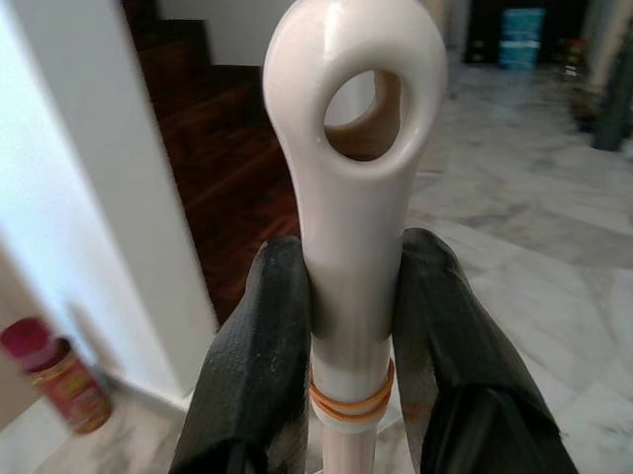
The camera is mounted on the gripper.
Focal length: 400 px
[request] what depth is point column 124, row 275 at
In millimeters, please. Leave out the unit.
[reply] 678
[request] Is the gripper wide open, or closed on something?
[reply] Closed on something
[request] Which is farther from the spot the photo was taken from, point column 340, row 441 or point column 121, row 313?
[reply] point column 121, row 313
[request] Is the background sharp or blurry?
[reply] Blurry
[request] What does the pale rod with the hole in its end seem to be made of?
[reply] Its end looks like smooth, glossy plastic.
[request] distance camera the broom handle near column 350, row 198
In millimeters, please. Leave out the unit.
[reply] 67
